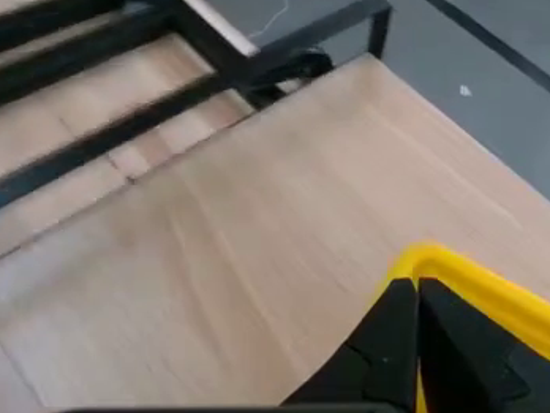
1. What depth does the camera see the shelf board at (220, 257) at? Tell me briefly.
Approximately 19.2 centimetres.
2. Report the depth value at the spot at pixel (86, 363). Tell me briefly.
It's 17.5 centimetres away.
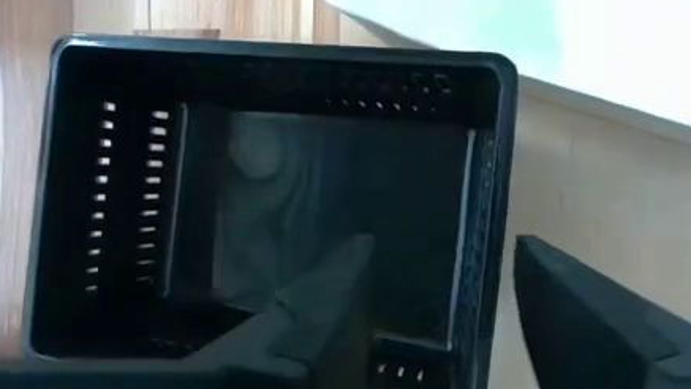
3. What depth does the camera see the black slotted basket at (260, 200) at? Tell me briefly.
Approximately 22.5 centimetres.
4. Report the depth value at the spot at pixel (453, 16). Tell me briefly.
It's 22.1 centimetres away.
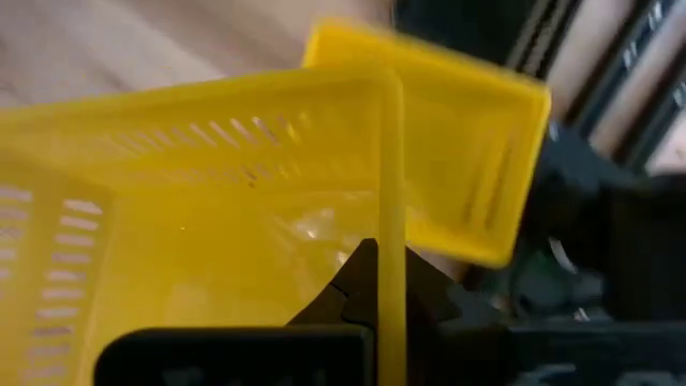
5. What depth does the camera see the spot at pixel (561, 250) at? Tell me briefly.
Approximately 22.4 centimetres.
6. Report the depth value at the yellow basket at (214, 204). Tell me briefly.
It's 16.6 centimetres away.
